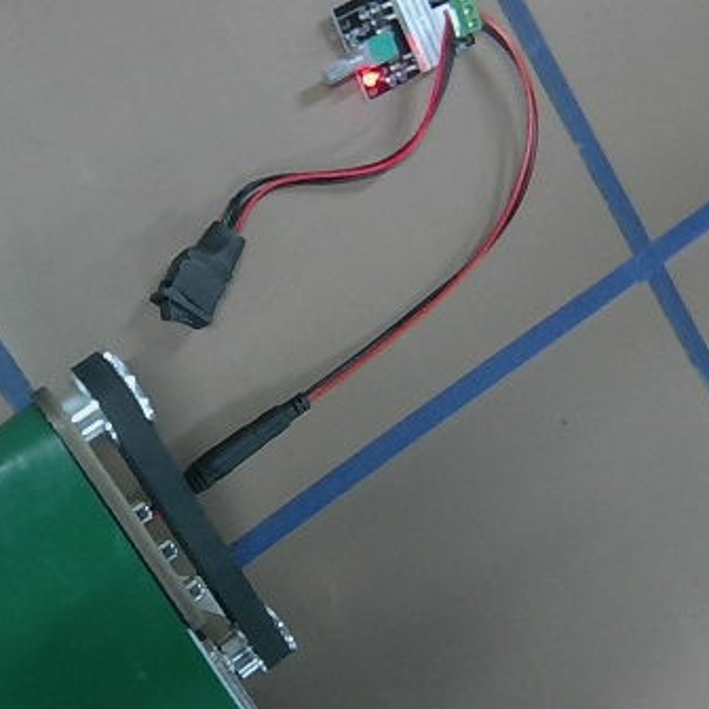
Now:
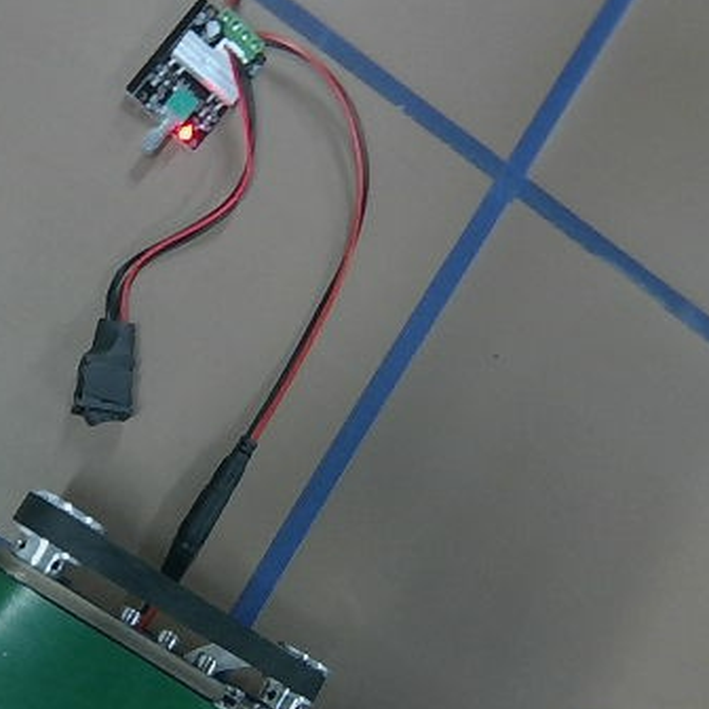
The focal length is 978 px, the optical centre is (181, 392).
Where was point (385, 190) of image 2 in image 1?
[530, 219]
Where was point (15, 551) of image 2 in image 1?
[60, 402]
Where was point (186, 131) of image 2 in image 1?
[371, 78]
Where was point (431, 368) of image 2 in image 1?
[500, 406]
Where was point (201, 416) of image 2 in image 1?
[269, 357]
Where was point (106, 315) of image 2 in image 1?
[222, 219]
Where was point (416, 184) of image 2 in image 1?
[561, 226]
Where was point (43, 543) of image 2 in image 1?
[92, 404]
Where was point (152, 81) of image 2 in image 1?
[361, 14]
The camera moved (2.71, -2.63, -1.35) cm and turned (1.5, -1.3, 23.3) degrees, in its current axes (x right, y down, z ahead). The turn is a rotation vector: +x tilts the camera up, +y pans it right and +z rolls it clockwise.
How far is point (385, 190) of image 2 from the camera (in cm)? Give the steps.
Same point in image 1: (530, 219)
Lens distortion: small
With the camera's turn undone = (530, 219) rotated by (-1.5, 1.3, -23.3) degrees = (460, 115)
Shift in x = 460 − 385 = 75 px
Pixels from centre = 460 − 181 = 279 px
Depth = (focal length × move right − pixels from centre × move ahead) ÷ shift = (978 × 2.71 − 279 × (-1.35)) ÷ 75 = (2650.38 − (-376.65)) ÷ 75 = 3027.03 ÷ 75 = 40.4 cm
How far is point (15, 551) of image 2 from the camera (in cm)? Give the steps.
Same point in image 1: (60, 402)
Lens distortion: small
With the camera's turn undone = (60, 402) rotated by (-1.5, 1.3, -23.3) degrees = (101, 469)
Shift in x = 101 − 15 = 86 px
Pixels from centre = 101 − 181 = -80 px
Depth = (focal length × move right − pixels from centre × move ahead) ÷ shift = (978 × 2.71 − (-80) × (-1.35)) ÷ 86 = (2650.38 − 108) ÷ 86 = 2542.38 ÷ 86 = 29.6 cm
